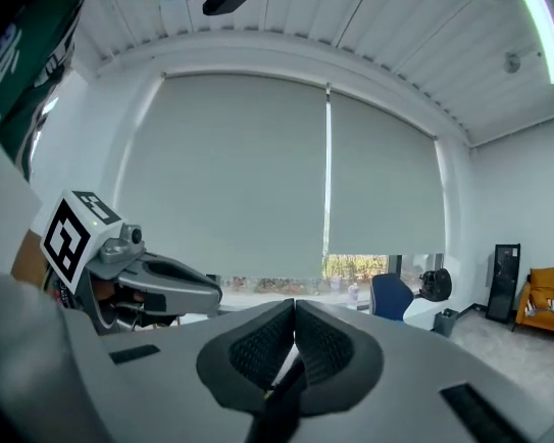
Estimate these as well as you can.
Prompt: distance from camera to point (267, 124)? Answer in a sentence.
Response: I'd estimate 123.0cm.

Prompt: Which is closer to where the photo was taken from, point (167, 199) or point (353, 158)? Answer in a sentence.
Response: I'd say point (167, 199).

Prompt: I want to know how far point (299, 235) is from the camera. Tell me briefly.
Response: Close to 119.4cm.

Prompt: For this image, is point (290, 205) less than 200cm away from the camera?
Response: yes

